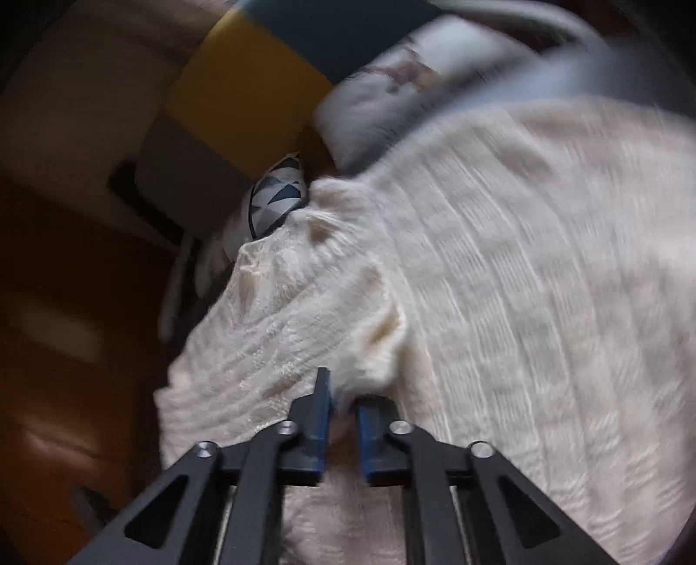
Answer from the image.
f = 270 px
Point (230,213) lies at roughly 0.837 m from the camera.
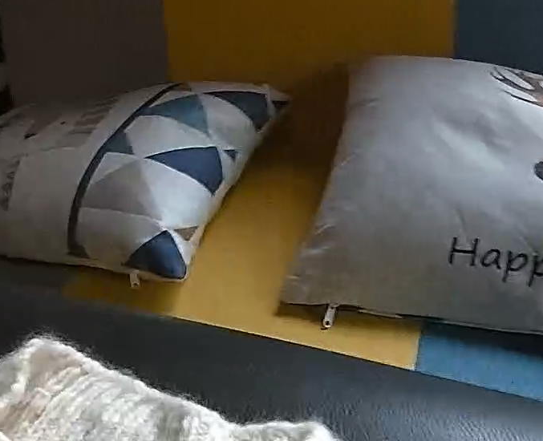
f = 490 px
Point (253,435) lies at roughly 0.130 m from the camera.
